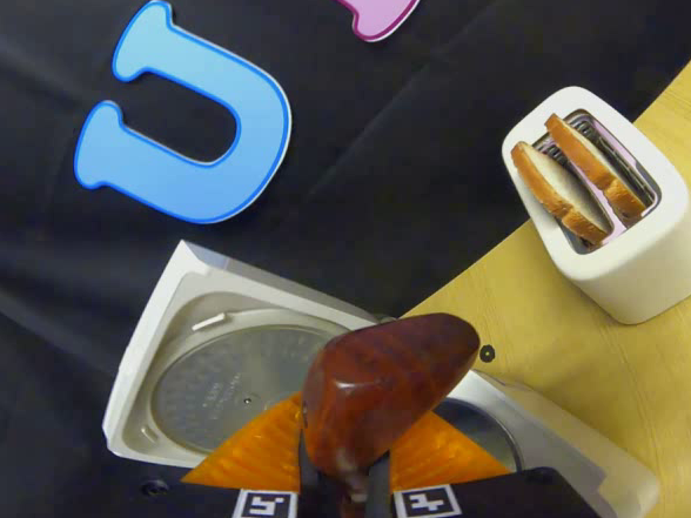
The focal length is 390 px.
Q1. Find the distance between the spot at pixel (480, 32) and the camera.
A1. 37.3 cm

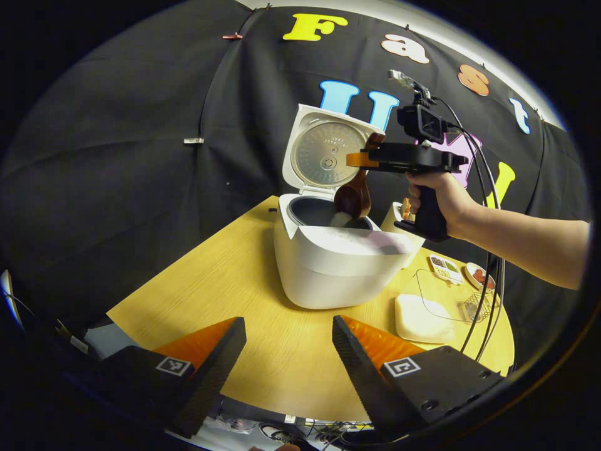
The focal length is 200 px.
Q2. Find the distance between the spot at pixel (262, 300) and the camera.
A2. 36.4 cm

